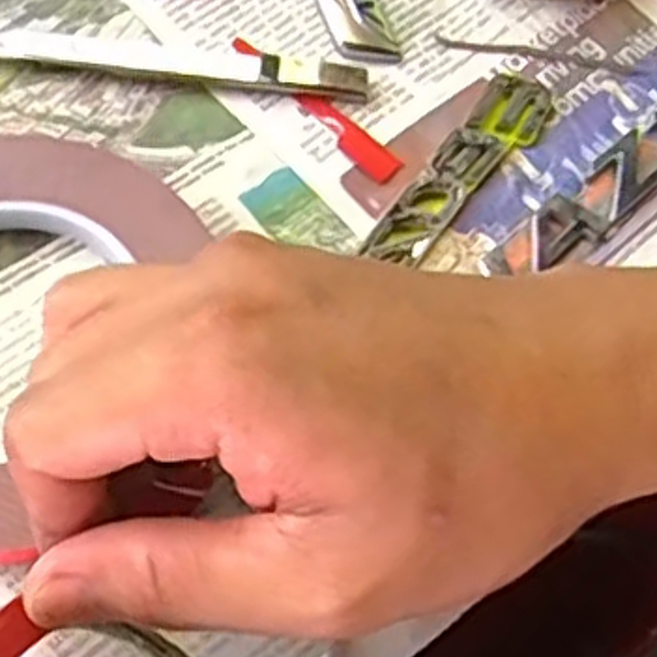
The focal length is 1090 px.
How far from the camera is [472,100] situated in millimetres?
370

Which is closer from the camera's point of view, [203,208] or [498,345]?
[498,345]

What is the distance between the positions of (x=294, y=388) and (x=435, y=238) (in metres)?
0.15

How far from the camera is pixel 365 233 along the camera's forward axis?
34.7 cm

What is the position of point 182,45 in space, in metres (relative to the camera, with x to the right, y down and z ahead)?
(-0.050, -0.097, 0.367)

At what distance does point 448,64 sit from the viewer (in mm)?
383

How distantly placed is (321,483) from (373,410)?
18 mm

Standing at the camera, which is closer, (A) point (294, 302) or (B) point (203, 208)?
(A) point (294, 302)

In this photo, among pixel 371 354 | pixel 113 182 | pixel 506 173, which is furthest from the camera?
pixel 506 173

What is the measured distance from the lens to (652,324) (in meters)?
0.25

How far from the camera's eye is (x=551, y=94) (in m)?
0.38

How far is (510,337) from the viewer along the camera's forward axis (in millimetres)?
233

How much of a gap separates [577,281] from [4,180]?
0.17m

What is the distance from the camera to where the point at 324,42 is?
1.234ft

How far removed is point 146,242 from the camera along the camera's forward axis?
0.32m

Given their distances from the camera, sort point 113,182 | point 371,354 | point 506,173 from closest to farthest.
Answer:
point 371,354 < point 113,182 < point 506,173

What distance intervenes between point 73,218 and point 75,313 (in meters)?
0.07

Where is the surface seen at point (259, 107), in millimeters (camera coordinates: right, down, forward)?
(-23, -74, 361)

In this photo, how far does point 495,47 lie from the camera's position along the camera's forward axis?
1.276ft

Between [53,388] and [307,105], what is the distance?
17.1 cm

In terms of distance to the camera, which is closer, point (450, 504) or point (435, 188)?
point (450, 504)

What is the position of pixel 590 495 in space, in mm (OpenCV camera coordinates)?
(54, 34, 233)

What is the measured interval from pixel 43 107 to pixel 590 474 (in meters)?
0.21
